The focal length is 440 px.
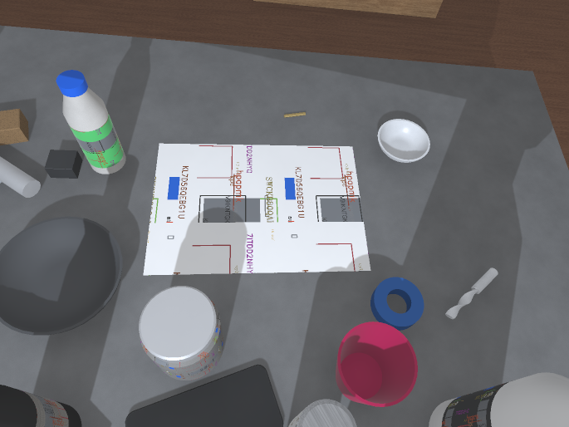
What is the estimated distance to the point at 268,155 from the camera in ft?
2.21

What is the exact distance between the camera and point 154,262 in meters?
0.58

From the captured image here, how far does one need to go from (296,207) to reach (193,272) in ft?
0.56

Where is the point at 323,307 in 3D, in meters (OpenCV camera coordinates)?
(0.050, 0.121, 0.563)

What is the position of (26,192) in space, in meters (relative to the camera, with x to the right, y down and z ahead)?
(-0.341, -0.028, 0.596)

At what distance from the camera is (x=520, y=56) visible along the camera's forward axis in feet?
5.90

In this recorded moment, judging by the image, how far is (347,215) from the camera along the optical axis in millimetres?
631

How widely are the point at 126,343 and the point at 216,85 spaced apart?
1.397 ft

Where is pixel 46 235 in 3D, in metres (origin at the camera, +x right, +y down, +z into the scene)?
(-0.296, 0.027, 0.562)

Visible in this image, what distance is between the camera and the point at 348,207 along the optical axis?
25.12 inches

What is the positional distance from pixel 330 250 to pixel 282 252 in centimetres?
6.6

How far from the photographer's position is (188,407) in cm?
49.0

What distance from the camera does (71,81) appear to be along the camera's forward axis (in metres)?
0.51

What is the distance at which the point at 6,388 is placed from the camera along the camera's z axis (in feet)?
1.20

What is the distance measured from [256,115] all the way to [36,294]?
1.296 ft

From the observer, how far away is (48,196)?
0.61 metres
